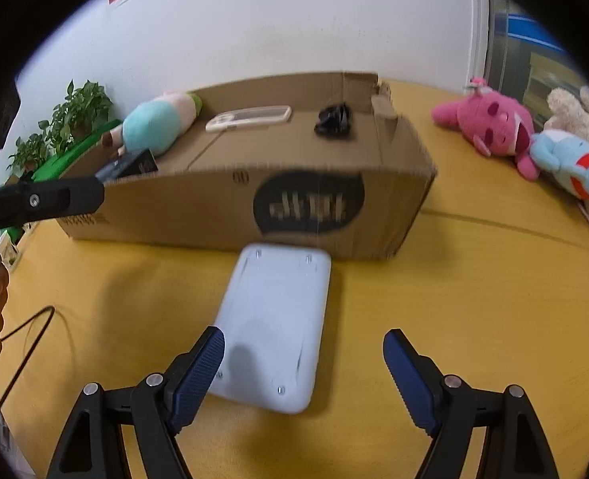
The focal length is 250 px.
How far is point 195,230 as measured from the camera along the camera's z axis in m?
0.18

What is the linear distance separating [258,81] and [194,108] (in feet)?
0.46

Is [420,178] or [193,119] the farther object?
[193,119]

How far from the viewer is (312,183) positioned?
129mm

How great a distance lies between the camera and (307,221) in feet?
0.50

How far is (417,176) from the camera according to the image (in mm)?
113

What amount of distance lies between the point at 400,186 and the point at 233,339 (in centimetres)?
12.6

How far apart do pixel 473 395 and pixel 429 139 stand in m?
0.42

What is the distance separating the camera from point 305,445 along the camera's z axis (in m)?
0.10

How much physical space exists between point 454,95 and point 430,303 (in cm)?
98.2

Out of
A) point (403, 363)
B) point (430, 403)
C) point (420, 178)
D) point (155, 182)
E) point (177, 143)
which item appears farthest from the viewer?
point (177, 143)

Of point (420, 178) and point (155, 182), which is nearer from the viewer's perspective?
point (420, 178)

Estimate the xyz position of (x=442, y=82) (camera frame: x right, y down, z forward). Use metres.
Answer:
(0.565, -0.629, 0.684)

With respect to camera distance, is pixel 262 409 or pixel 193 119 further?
pixel 193 119

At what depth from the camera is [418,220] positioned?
226 mm

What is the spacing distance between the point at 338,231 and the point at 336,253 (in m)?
0.03

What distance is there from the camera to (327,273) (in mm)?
162

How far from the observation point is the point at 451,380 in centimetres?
6.3

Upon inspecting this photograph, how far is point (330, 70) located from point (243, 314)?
3.119 feet

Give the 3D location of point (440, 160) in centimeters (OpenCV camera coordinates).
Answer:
(22.1, -12.5, 31.4)

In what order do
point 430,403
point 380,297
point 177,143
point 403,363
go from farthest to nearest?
point 177,143 → point 380,297 → point 403,363 → point 430,403

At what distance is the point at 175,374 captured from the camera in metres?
0.07

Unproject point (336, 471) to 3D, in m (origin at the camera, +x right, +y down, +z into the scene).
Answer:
(0.024, 0.131, 0.091)
